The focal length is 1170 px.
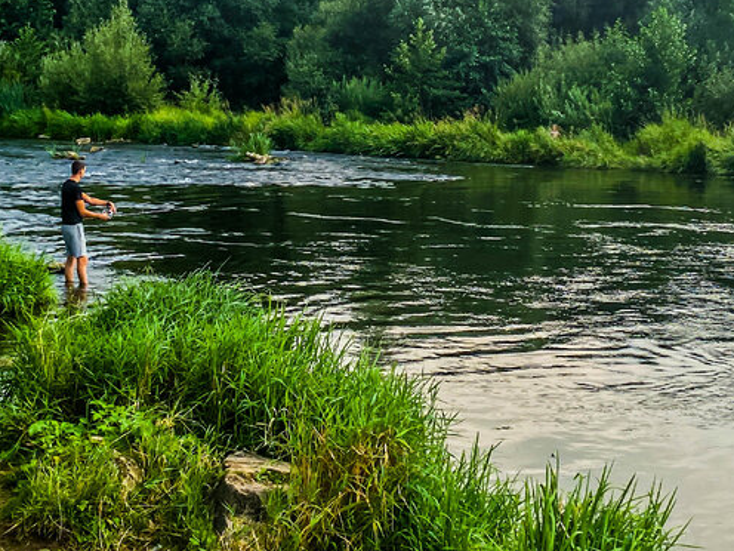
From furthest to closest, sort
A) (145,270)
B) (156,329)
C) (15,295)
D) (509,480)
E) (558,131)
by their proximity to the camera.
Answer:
(558,131) → (145,270) → (15,295) → (156,329) → (509,480)

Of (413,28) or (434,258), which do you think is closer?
(434,258)

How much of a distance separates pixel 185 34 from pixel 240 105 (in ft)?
15.6

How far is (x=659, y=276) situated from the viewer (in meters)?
18.5

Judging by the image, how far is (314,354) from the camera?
349 inches

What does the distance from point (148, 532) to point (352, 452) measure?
48.0 inches

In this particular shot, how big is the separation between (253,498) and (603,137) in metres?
37.9

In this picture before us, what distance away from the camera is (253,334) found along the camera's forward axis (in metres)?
8.86

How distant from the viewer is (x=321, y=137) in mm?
49225

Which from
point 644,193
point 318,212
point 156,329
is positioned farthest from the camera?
point 644,193

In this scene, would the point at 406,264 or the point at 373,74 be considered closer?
the point at 406,264

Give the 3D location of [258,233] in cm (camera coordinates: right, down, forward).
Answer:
(-205, -83, 2233)

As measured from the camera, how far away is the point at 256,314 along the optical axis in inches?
390

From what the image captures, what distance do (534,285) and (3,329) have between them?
7996 mm

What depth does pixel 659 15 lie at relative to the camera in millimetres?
46715

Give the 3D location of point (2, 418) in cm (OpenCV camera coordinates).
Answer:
(-257, 99, 853)

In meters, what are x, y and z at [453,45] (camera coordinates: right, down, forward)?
(4.02, -10.68, 53.53)

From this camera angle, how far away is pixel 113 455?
727cm

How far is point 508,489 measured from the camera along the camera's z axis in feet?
23.8

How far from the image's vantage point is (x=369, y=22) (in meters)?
56.1

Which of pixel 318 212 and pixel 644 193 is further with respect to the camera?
pixel 644 193

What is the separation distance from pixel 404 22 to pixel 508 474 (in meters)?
47.2

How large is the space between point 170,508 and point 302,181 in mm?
27591
